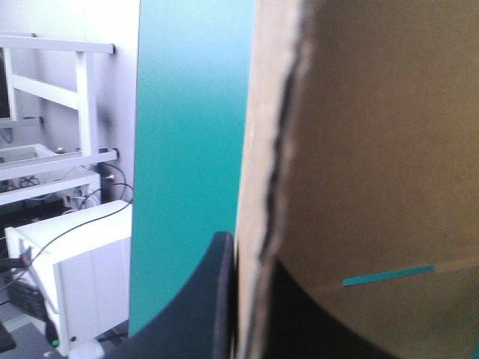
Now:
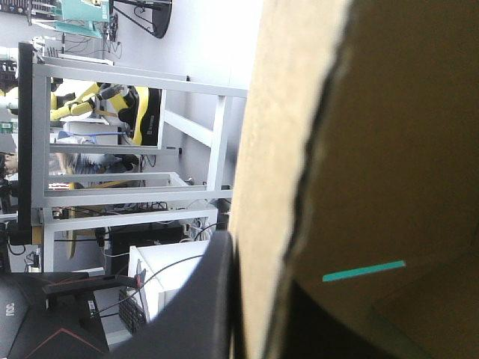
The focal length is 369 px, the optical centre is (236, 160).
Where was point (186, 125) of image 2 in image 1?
[44, 89]
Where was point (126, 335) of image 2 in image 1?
[25, 319]
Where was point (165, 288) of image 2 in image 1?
[59, 259]
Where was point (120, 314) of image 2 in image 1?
[12, 300]
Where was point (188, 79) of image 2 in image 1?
[34, 36]
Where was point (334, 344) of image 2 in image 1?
on the gripper
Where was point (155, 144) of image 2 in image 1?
[8, 116]
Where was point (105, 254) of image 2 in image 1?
out of view
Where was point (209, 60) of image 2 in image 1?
[57, 13]
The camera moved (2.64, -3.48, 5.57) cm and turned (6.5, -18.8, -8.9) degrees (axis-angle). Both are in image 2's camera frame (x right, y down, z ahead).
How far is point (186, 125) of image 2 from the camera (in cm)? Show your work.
In image 1: (44, 89)
Lens distortion: small
Corrected for the turn = (44, 89) rotated by (-6.5, 18.8, 8.9) degrees = (189, 120)
Shift in y = 120 − 125 = -5 px, too small to triangulate
Depth by eye ≈ 269.6 cm
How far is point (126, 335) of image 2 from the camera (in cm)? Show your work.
In image 1: (25, 319)
Lens distortion: small
Corrected for the turn = (25, 319) rotated by (-6.5, 18.8, 8.9) degrees = (136, 323)
Shift in y = 323 − 335 = -12 px
Pixels from centre = 323 − 160 = 163 px
Depth = (focal length × move down − pixels from centre × move ahead) / shift = (369 × (-3.48) − 163 × 5.57) / (-12) = (-1284.12 − 907.91) / (-12) = -2192.03 / (-12) = 182.7 cm
